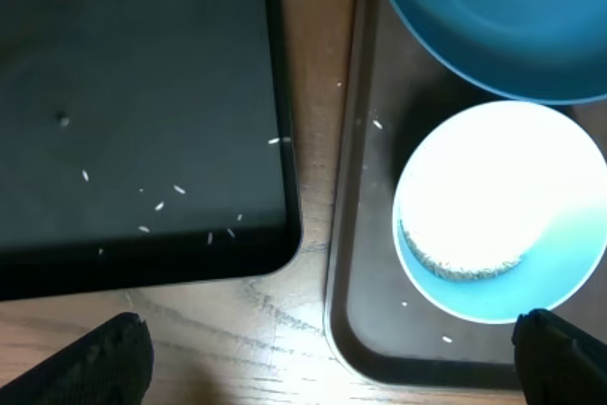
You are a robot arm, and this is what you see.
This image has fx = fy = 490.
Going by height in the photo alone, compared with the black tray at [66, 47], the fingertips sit lower.
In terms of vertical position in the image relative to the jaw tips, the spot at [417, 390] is further down.
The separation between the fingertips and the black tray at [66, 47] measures 25.8 cm.
